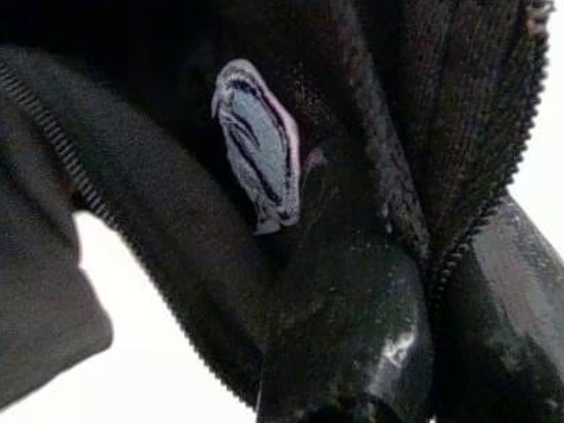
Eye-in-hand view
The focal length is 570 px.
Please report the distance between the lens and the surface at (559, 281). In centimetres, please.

6.0

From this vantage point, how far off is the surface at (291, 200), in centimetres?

10.8

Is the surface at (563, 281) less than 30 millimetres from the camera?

no

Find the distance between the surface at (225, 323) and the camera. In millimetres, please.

105

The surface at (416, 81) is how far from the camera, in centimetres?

6.1

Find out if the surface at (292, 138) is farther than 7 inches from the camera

no

